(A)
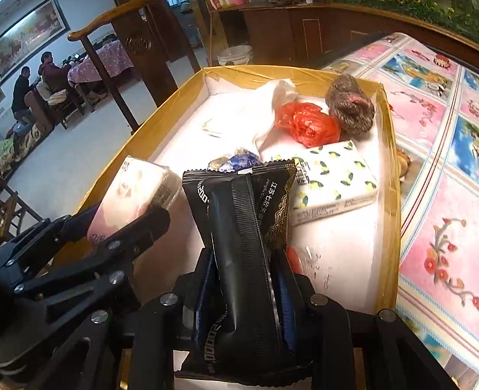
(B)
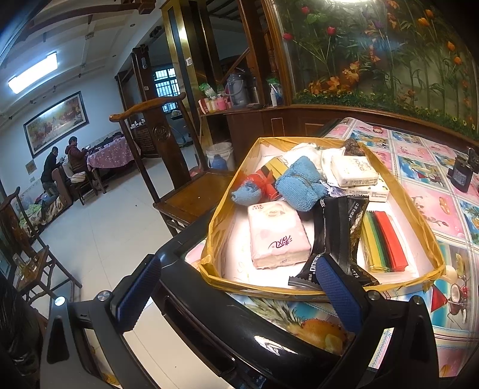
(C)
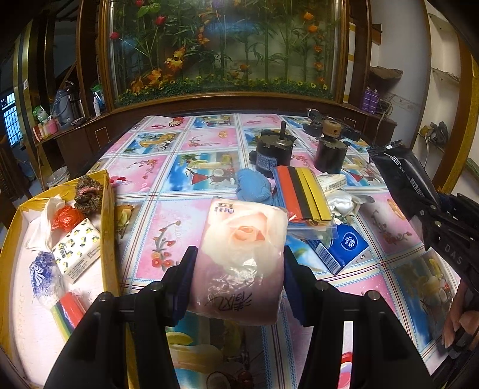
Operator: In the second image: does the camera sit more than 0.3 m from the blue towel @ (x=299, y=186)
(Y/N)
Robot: N
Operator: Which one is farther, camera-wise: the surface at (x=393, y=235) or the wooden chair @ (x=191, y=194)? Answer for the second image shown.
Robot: wooden chair @ (x=191, y=194)
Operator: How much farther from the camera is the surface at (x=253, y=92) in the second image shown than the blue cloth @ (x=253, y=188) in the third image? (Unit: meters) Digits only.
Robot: 1.33
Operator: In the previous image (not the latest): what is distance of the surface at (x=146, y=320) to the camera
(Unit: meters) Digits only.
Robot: 0.81
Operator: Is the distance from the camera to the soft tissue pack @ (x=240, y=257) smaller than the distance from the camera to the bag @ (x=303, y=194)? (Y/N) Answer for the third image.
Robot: Y
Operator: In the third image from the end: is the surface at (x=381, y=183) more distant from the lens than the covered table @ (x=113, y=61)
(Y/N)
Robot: N
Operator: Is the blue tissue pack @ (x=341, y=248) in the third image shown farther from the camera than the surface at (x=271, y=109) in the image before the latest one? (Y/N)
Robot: N
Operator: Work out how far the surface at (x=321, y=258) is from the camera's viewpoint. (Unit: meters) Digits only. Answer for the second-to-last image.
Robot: 0.10
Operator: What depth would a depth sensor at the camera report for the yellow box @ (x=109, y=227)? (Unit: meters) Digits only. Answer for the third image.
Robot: 0.18
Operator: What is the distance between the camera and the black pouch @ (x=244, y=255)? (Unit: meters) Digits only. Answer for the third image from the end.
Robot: 0.10
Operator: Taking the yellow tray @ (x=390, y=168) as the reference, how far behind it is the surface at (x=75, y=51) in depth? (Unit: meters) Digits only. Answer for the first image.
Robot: 2.77
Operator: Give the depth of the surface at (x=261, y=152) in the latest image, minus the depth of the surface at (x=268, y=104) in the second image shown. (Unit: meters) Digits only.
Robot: -1.23
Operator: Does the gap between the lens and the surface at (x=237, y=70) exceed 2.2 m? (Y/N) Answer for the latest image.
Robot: N
